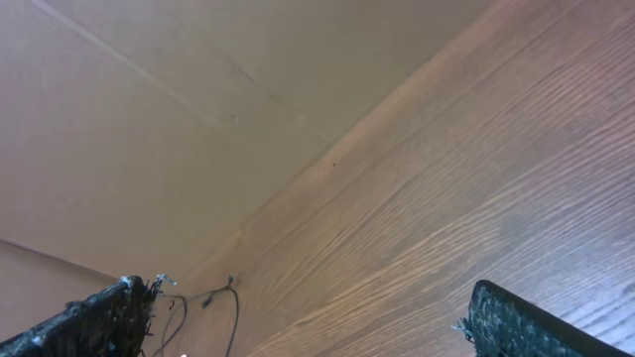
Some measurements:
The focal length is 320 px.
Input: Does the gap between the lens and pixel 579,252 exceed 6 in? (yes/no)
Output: yes
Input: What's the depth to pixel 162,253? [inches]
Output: about 38.8 in
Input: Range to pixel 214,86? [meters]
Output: about 0.689 m
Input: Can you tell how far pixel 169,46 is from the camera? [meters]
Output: about 0.628 m
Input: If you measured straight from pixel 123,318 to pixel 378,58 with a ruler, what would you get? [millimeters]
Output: about 701 mm
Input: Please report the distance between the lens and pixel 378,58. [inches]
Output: about 27.1 in
